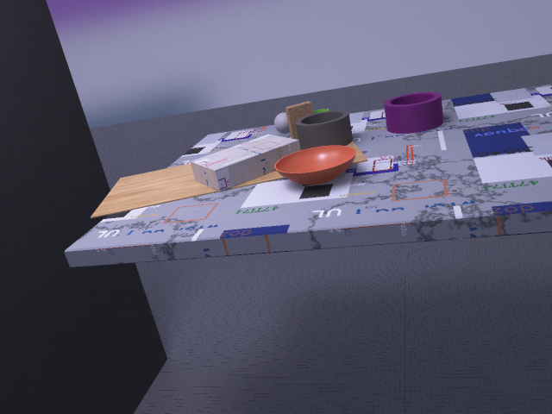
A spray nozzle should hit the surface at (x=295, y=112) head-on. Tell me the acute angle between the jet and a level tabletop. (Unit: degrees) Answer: 0
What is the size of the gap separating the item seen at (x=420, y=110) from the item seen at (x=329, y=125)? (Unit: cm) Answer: 6.6
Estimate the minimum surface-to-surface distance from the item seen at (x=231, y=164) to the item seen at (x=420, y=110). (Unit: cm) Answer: 17.8
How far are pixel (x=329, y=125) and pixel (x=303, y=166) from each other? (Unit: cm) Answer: 11.4
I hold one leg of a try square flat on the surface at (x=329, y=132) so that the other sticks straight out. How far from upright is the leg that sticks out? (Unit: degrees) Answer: 90
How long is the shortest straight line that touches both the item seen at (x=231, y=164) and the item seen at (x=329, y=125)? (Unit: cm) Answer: 3.1
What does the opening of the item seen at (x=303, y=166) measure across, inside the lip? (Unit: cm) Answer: 11.6
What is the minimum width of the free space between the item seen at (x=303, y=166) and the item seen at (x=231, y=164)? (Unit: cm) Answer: 3.9
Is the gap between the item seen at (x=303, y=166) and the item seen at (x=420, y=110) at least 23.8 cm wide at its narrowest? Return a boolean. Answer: false
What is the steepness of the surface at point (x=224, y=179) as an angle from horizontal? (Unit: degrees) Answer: 90
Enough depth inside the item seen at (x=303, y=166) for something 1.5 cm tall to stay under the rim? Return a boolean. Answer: true
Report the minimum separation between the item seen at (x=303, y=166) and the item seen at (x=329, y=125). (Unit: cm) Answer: 7.4
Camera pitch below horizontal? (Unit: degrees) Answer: 21
